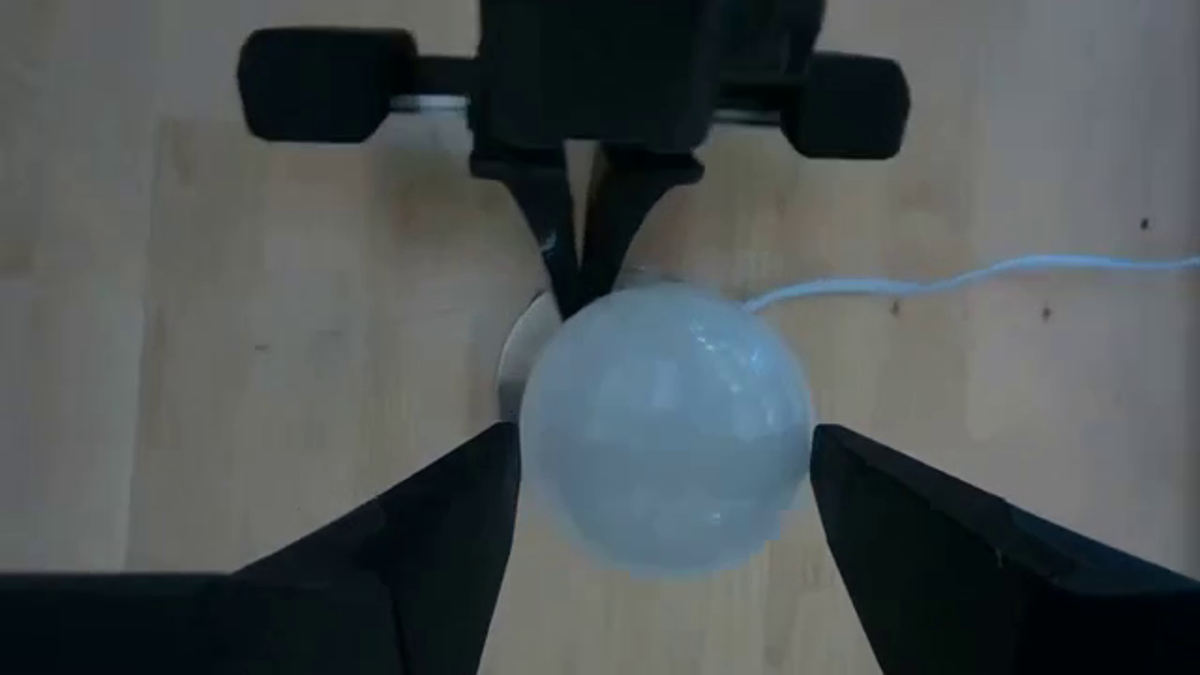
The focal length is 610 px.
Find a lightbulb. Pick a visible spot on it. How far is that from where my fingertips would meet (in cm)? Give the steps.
Where the fingertips would meet: pixel (665, 442), depth ≈ 10.9 cm
Lightbulb: pixel (664, 404), depth ≈ 11.7 cm
Ahead = object depth - fingertip depth = 11.7 - 10.9 = 0.8 cm
Right of the fingertips ≈ 0.1 cm
Down from the fingertips ≈ -0.6 cm
Distance = √(ahead² + right² + down²) = √(0.8² + 0.1² + (-0.6)²) = 1.0 cm
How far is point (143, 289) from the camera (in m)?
0.25
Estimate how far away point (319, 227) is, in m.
0.26
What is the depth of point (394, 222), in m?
0.26
